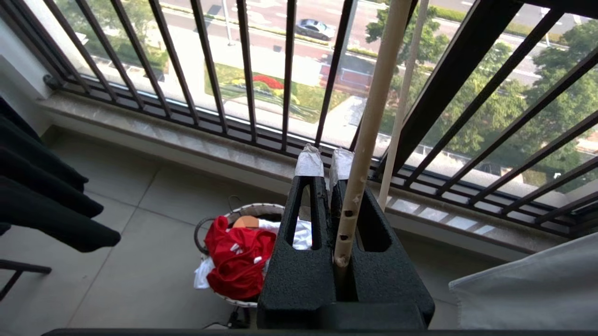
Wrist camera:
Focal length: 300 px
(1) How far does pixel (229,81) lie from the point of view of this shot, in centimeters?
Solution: Roughly 103.5 cm
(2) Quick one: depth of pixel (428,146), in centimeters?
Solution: Roughly 101.4 cm
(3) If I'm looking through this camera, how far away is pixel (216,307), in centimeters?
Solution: Roughly 124.4 cm
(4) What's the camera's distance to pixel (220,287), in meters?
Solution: Roughly 0.947 m
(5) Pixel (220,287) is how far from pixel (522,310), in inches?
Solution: Roughly 31.7 in
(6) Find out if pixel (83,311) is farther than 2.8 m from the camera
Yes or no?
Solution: No
